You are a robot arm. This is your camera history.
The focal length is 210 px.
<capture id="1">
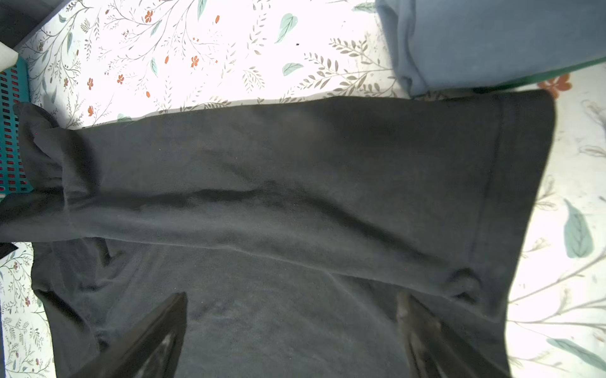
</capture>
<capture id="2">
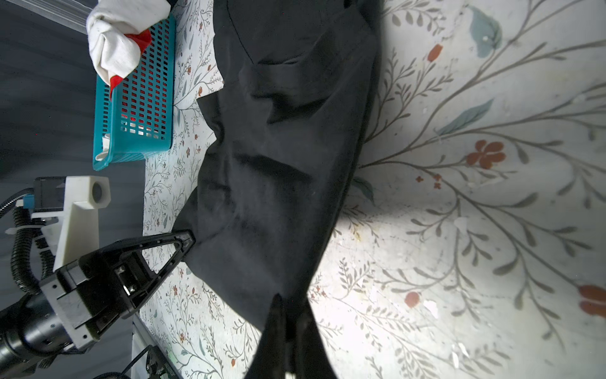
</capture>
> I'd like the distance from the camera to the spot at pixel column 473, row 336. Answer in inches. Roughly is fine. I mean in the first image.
Around 6 inches
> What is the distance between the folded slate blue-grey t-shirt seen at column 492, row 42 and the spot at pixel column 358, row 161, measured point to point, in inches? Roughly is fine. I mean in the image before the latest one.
Around 4 inches
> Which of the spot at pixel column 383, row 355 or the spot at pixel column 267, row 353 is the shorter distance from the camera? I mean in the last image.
The spot at pixel column 267, row 353
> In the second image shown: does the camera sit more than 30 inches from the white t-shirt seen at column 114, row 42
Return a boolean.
False
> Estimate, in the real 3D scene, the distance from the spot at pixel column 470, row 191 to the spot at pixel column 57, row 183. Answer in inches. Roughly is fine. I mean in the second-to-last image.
Around 21 inches
